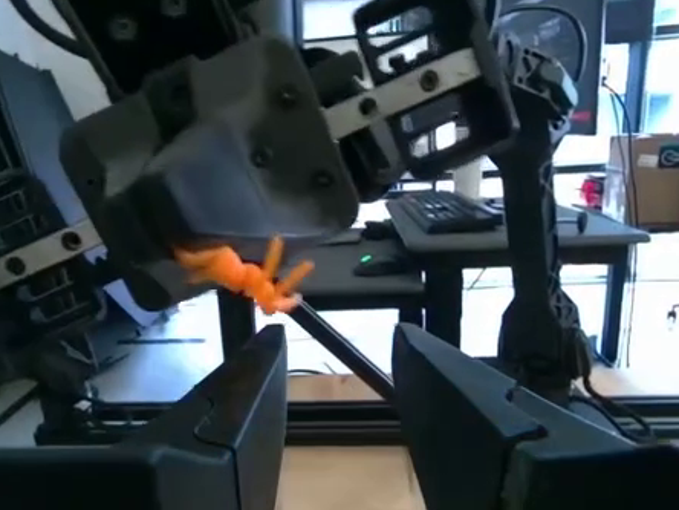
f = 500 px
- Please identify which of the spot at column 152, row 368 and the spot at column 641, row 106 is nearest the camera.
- The spot at column 152, row 368 is nearer the lens.
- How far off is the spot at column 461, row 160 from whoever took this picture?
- That's 0.169 m.
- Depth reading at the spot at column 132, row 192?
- 0.077 m from the camera.
